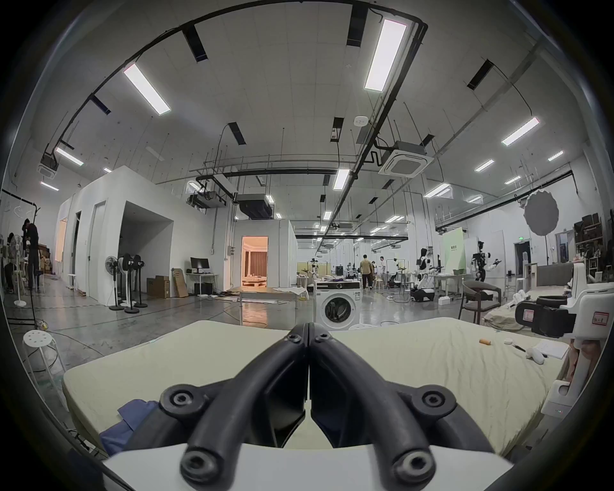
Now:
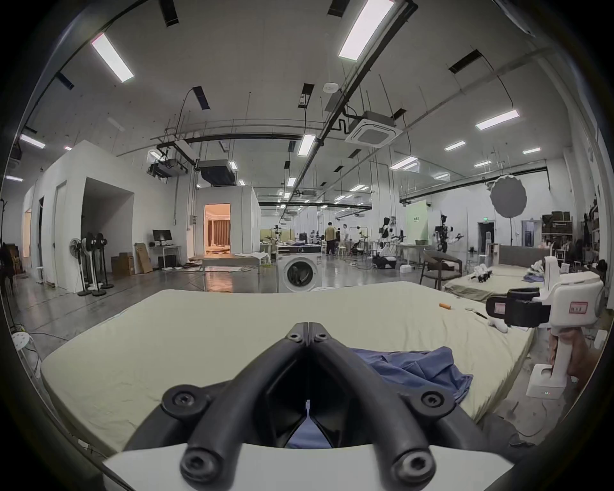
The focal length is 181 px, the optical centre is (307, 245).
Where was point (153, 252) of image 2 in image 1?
[189, 278]
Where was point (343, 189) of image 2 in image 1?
[378, 220]
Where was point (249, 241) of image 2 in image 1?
[286, 273]
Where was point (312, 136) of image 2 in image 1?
[346, 170]
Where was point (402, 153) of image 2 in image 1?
[434, 180]
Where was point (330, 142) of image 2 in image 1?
[363, 174]
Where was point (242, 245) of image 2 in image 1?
[279, 277]
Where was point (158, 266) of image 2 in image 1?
[193, 292]
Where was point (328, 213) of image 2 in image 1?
[364, 245]
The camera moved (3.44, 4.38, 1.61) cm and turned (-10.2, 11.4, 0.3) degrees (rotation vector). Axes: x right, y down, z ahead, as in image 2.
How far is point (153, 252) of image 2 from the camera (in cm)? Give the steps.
In image 1: (189, 278)
Lens distortion: too large to triangulate
Estimated depth: about 452.4 cm
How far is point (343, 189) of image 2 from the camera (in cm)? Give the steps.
In image 1: (378, 220)
Lens distortion: small
Without the rotation = (378, 220) rotated by (10.2, -11.4, -0.3) degrees = (341, 188)
Parallax in x = 341 - 343 = -2 px, too small to triangulate
Estimated depth: about 956.3 cm
